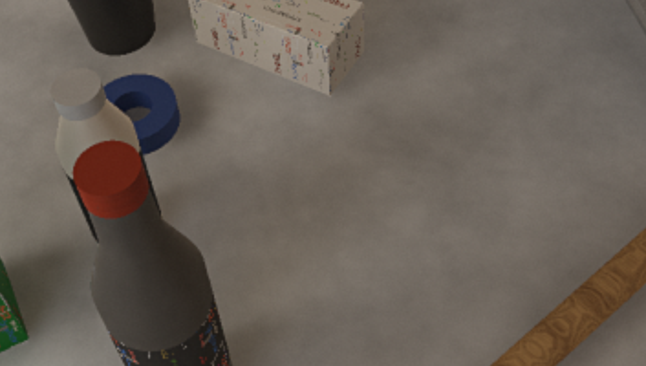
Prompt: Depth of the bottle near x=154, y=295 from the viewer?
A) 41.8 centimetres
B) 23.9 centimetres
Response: A

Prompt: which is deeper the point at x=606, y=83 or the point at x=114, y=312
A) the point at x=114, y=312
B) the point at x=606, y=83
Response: B

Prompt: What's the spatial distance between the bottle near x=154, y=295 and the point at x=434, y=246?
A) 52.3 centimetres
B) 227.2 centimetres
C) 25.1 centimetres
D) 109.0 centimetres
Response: C

